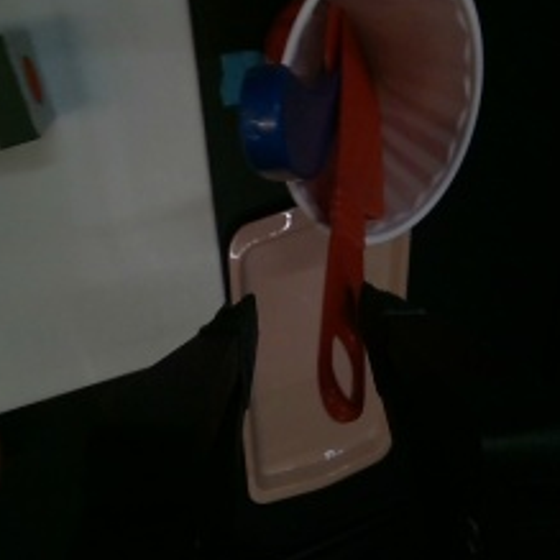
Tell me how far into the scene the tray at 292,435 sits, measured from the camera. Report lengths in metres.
0.36 m
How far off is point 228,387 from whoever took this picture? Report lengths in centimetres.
10 cm
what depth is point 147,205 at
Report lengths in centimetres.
25 cm
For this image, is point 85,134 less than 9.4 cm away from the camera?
No
